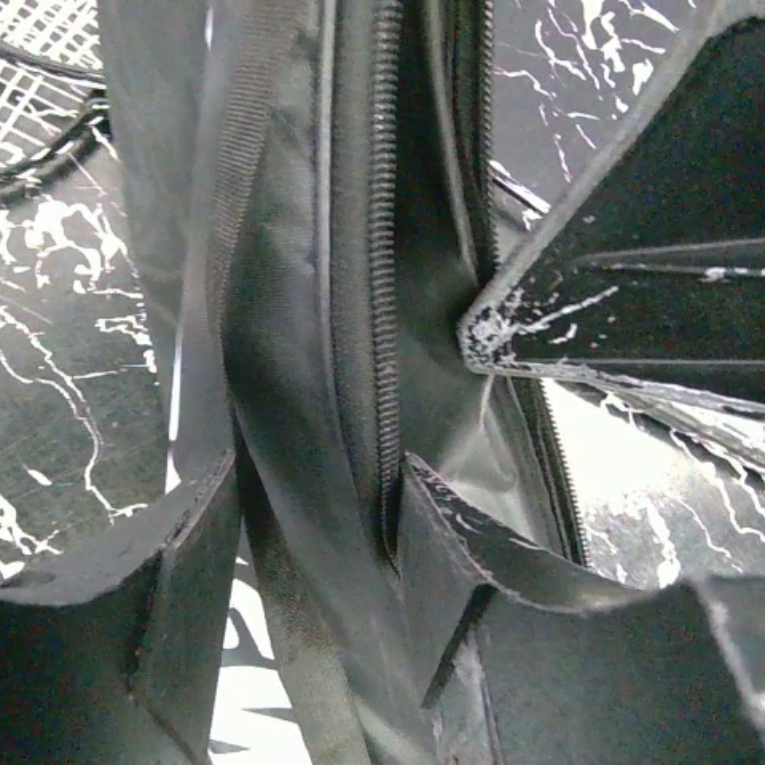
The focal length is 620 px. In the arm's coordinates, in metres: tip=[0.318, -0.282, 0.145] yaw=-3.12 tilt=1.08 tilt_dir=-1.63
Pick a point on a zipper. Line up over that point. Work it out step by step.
Zipper: at (383, 322)
Where the gripper would land: (316, 468)
Gap right in the image: about 0.008 m
Gap up in the image: about 0.025 m
Image right, in the arm's axes = (cos(yaw), sin(yaw)) = (cos(-3.12), sin(-3.12)) = (-1.000, -0.022)
Image up, in the arm's axes = (-sin(yaw), cos(yaw)) = (0.022, -1.000)
Move = gap right * image right + gap up * image up = 0.008 * (-1.000, -0.022) + 0.025 * (0.022, -1.000) = (-0.007, -0.025) m
Goal = tip + move = (0.318, -0.282) + (-0.007, -0.025) = (0.311, -0.307) m
Length of the move = sqrt((-0.007)^2 + (-0.025)^2) = 0.026 m
Lined up already (within 0.02 m)? 0.026 >= 0.02, so no
